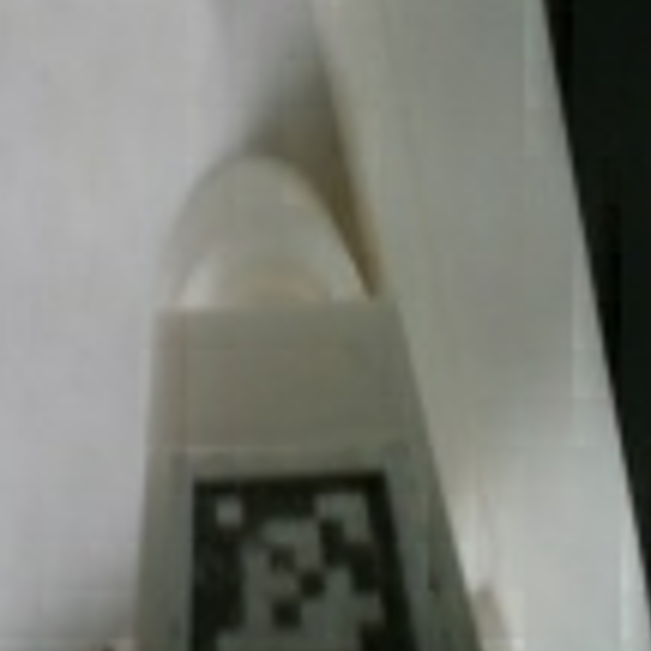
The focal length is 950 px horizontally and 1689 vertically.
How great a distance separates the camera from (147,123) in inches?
5.91

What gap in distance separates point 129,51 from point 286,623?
0.08 meters

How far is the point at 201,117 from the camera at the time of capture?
0.497ft

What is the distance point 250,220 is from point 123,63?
25 mm

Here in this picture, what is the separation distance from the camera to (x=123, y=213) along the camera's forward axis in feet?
0.50

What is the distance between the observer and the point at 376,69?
12.8 centimetres

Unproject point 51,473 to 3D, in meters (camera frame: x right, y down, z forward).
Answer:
(-0.046, 0.014, 0.157)

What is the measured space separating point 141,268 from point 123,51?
2.0 cm

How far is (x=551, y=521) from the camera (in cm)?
14.3

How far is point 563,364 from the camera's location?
0.14 meters

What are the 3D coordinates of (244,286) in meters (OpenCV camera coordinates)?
(-0.012, -0.003, 0.142)

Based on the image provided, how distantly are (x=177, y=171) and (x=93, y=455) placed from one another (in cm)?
3.1

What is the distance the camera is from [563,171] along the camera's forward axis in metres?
0.14

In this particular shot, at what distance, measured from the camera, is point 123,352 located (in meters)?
0.15

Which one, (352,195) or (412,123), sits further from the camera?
(352,195)

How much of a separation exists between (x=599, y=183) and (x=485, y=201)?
41 mm

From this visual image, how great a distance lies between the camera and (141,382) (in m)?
0.16

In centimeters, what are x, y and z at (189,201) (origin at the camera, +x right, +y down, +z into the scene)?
(-2.2, -1.1, 15.3)
